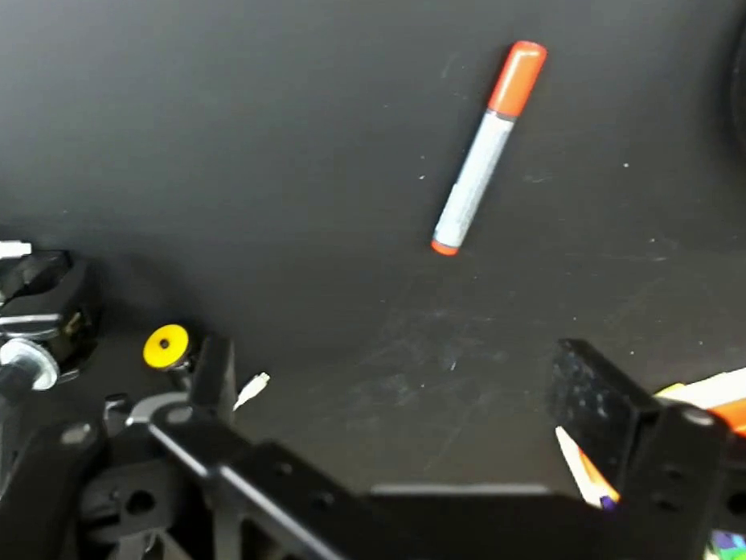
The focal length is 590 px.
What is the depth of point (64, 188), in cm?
39.2
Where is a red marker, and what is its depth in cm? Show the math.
Pixel: (526, 57)
Edges: (441, 253), (533, 42)
Size in pixels = √((533 - 441)² + (253 - 42)²) = 230 px
Physical size ≈ 13.1 cm
Depth = focal length · physical size / size in pixels = 590 · 13.1 / 230 = 33.6 cm
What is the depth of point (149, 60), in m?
0.342
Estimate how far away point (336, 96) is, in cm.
34.5
